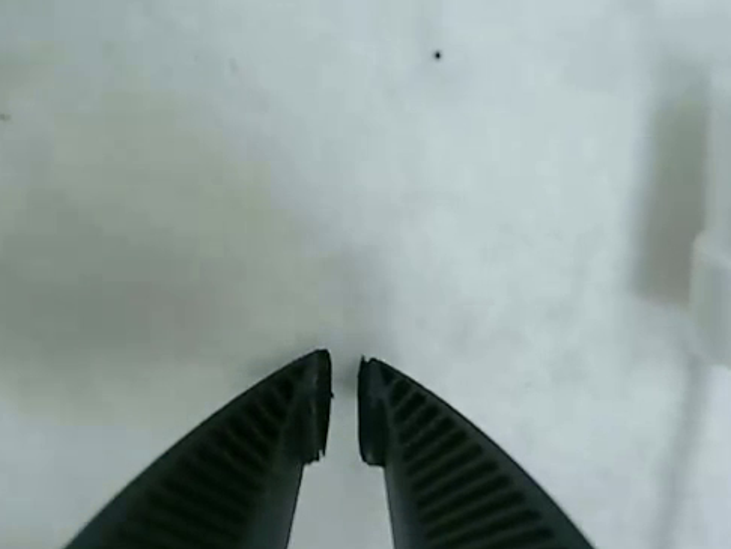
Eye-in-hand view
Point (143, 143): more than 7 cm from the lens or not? yep
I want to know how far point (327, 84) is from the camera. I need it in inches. Maybe 5.0 in.
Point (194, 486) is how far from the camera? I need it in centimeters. Maybe 9.7 cm.
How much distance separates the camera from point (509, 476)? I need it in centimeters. Maybe 10.1 cm.
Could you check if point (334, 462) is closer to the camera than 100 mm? nope
